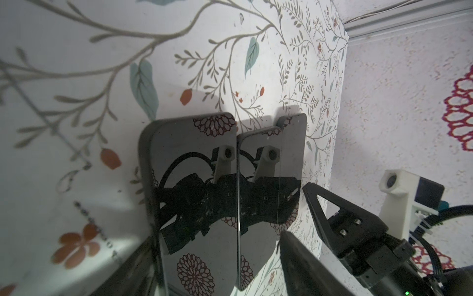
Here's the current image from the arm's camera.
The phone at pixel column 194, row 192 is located three centimetres from the end effector's fingertips.
